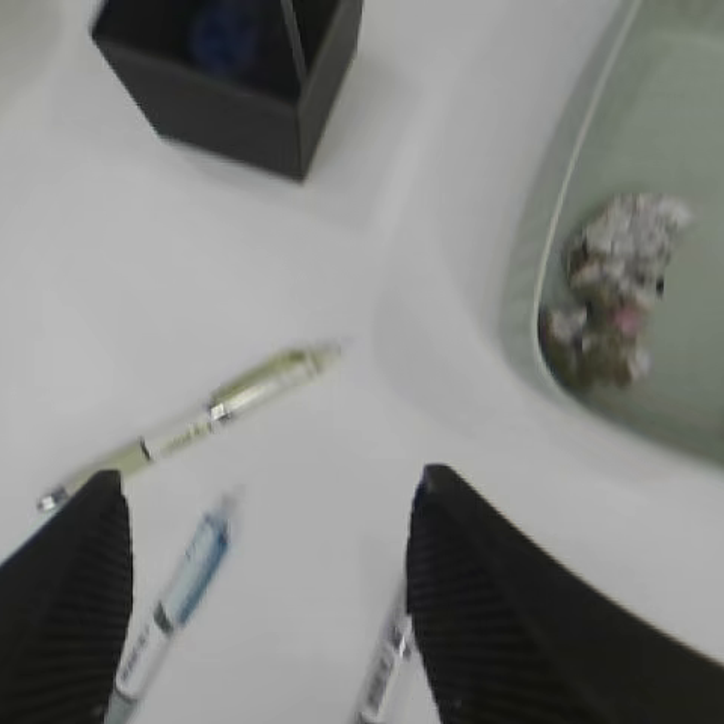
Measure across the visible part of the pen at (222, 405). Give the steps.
Real size ≈ 15.0 cm
Edge pixels: (38, 505), (336, 344)
Size in the image = √((336 - 38)² + (505 - 344)²) = 339 px
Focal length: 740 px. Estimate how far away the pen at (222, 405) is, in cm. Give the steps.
Depth = focal length × real size / size in the image = 740 × 15.0 / 339 = 32.7 cm
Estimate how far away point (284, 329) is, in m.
0.329
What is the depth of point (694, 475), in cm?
31.4
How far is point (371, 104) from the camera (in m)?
0.333
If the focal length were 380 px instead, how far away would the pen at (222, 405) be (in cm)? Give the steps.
Depth = focal length × real size / size in the image = 380 × 15.0 / 339 = 16.8 cm
